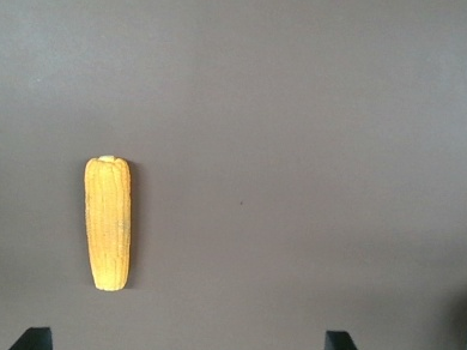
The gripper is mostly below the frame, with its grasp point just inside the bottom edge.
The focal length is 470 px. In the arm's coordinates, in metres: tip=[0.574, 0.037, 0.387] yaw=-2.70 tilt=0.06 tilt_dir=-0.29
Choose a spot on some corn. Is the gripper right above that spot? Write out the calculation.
Corn: pixel (107, 174)
Going straight down, the gripper lands at: (225, 198)
Gap right in the picture: about -0.128 m
Gap up in the picture: about 0.033 m
Picture right, in the arm's axes = (cos(yaw), sin(yaw)) = (cos(-2.70), sin(-2.70)) = (-0.904, -0.427)
Picture up, in the arm's axes = (-sin(yaw), cos(yaw)) = (0.427, -0.904)
Move = gap right * picture right + gap up * picture up = -0.128 * (-0.904, -0.427) + 0.033 * (0.427, -0.904) = (0.130, 0.025) m
New position = tip + move = (0.574, 0.037) + (0.130, 0.025) = (0.704, 0.062) m
Distance to move = sqrt(0.130^2 + 0.025^2) = 0.132 m
Lined up (within 0.02 m)? 0.132 >= 0.02, so no
